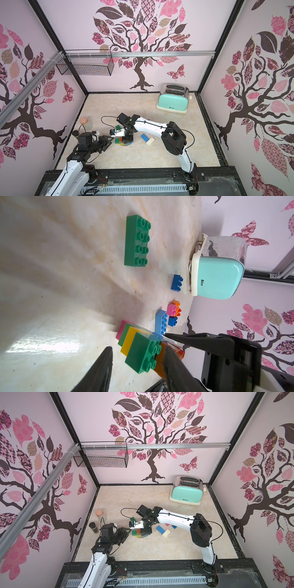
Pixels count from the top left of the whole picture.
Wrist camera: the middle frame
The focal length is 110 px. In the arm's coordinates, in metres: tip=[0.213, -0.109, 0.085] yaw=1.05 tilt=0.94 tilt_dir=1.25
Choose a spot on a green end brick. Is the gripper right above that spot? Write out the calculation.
Green end brick: pixel (142, 353)
Where the gripper would land: (89, 322)
Gap right in the image ≈ 0.014 m
Gap up in the image ≈ -0.012 m
Image right, in the arm's axes = (cos(yaw), sin(yaw)) = (cos(1.05), sin(1.05)) = (0.498, 0.867)
Image up, in the arm's axes = (-sin(yaw), cos(yaw)) = (-0.867, 0.498)
Move = gap right × image right + gap up × image up = 0.014 × (0.498, 0.867) + (-0.012) × (-0.867, 0.498) = (0.017, 0.006) m
Goal = tip + move = (0.213, -0.109) + (0.017, 0.006) = (0.230, -0.103) m
Distance to move = √(0.017² + 0.006²) = 0.018 m
Lined up (within 0.02 m)? 0.018 < 0.02, so yes
